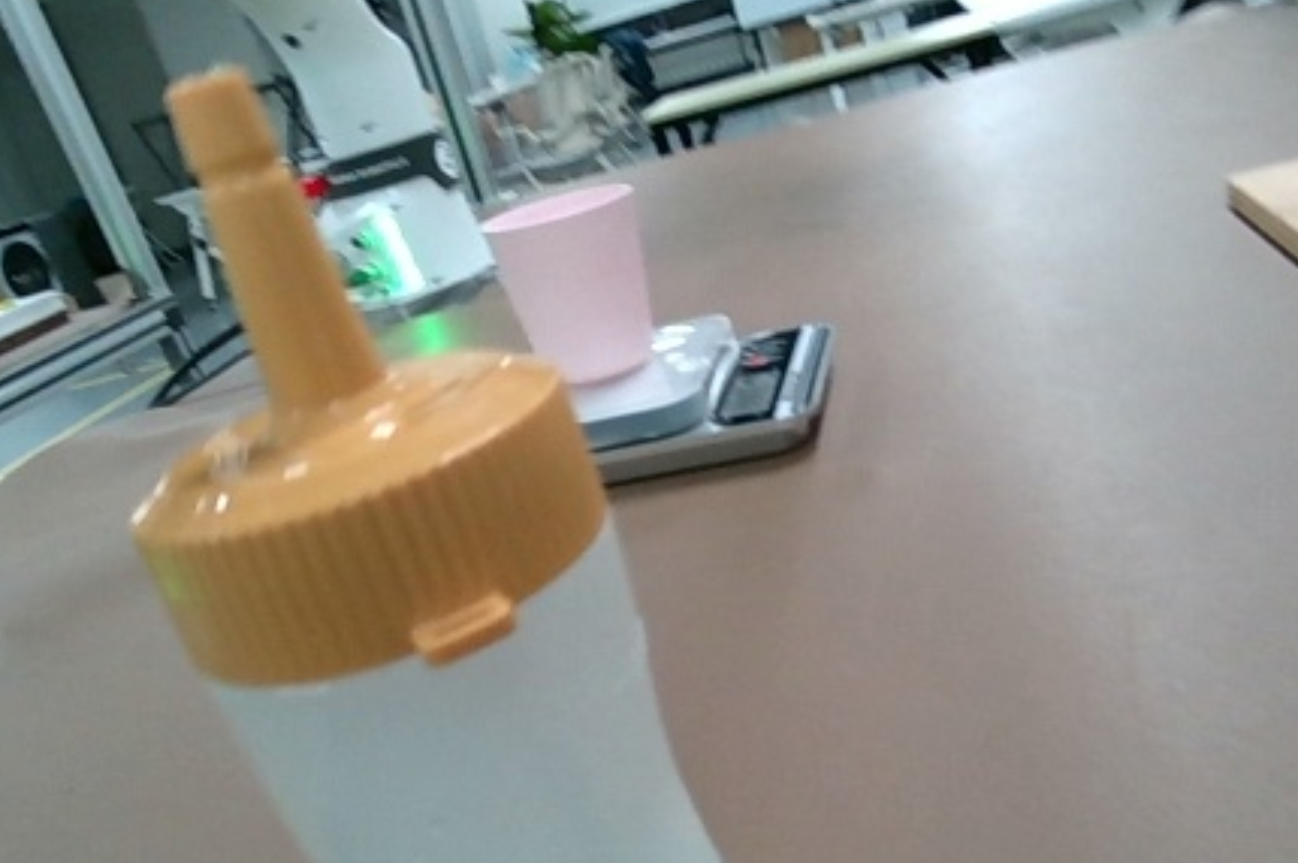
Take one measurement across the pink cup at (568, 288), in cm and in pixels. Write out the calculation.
Real size ≈ 6.6 cm
Edge pixels: (512, 303), (643, 270)
Size in pixels = √((643 − 512)² + (303 − 270)²) = 135 px
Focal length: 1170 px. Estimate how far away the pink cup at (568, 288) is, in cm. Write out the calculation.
Distance = focal length × real size ÷ size in pixels = 1170 × 6.6 ÷ 135 = 57.2 cm
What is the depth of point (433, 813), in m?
0.125
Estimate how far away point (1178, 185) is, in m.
0.785
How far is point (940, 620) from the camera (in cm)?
36.9
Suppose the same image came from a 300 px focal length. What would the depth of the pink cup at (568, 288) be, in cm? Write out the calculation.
Distance = focal length × real size ÷ size in pixels = 300 × 6.6 ÷ 135 = 14.7 cm
